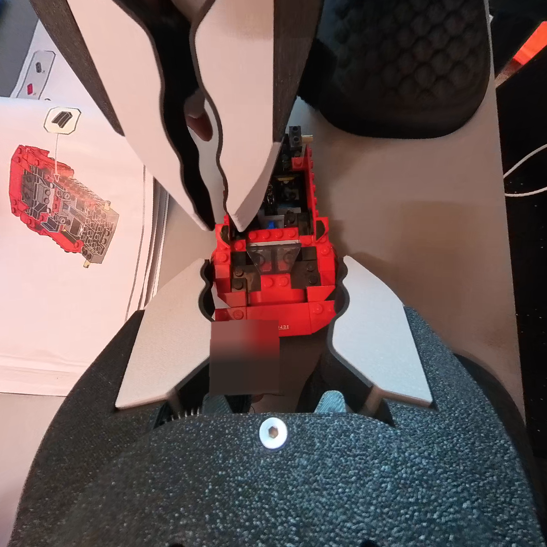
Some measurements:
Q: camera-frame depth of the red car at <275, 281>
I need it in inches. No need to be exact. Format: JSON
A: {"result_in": 5}
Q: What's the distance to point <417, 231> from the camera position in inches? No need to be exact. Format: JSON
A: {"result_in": 6}
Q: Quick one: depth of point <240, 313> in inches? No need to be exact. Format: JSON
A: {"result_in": 5}
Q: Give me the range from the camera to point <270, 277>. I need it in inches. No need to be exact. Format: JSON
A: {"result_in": 5}
